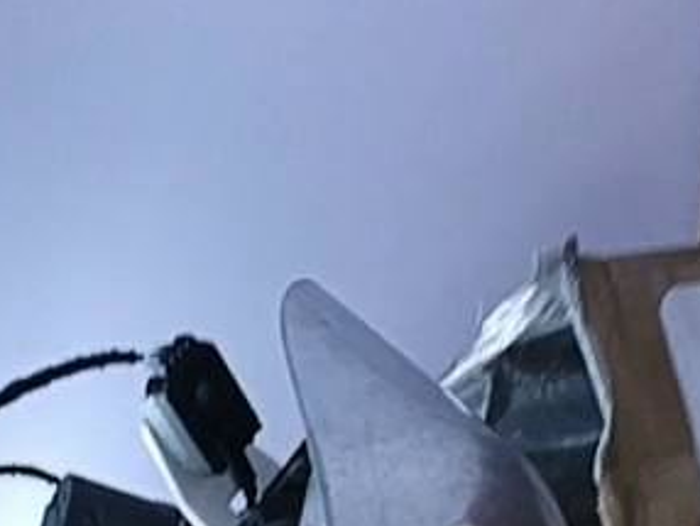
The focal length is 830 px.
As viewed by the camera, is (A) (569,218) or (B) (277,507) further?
(A) (569,218)

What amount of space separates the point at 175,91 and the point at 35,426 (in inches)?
15.32

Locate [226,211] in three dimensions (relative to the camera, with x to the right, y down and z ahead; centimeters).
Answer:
(-12.6, -5.3, 84.2)

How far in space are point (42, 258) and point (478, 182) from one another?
0.462m

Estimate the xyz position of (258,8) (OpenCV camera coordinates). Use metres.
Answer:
(-0.097, -0.270, 0.852)

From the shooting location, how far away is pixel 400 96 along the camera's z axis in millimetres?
850

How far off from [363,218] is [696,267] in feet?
2.032

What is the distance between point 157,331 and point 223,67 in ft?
0.929

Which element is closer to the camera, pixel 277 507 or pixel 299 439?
pixel 277 507

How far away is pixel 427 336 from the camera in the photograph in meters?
0.842

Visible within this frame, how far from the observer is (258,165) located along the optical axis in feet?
2.771

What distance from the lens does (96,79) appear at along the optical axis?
84.3 cm

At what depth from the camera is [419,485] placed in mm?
97

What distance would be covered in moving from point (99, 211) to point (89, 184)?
31 mm

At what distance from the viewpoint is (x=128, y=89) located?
33.22 inches

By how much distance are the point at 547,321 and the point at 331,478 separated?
0.157m

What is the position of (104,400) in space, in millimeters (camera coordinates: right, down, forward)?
(-261, 144, 847)

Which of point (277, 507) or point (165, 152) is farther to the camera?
point (165, 152)

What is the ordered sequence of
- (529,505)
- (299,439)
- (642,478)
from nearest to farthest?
(529,505) → (642,478) → (299,439)

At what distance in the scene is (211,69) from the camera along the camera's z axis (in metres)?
0.847

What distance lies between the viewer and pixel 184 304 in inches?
33.05

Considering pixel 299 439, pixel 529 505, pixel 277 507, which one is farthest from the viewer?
pixel 299 439

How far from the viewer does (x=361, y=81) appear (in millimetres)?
851
